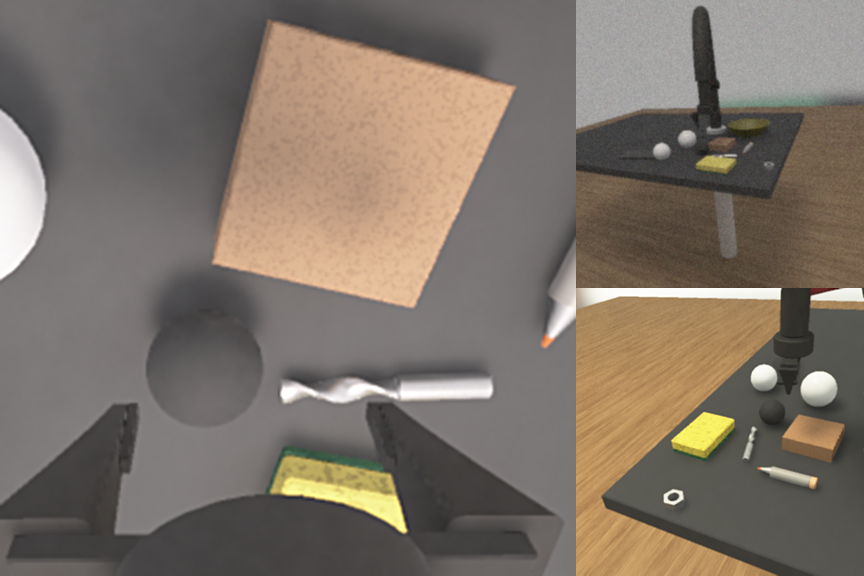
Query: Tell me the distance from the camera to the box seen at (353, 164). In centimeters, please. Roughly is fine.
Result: 19
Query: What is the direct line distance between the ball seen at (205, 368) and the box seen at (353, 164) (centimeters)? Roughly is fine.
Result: 9
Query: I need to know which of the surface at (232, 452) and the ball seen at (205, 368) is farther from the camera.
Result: surface at (232, 452)
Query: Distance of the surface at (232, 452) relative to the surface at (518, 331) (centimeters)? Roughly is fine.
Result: 14
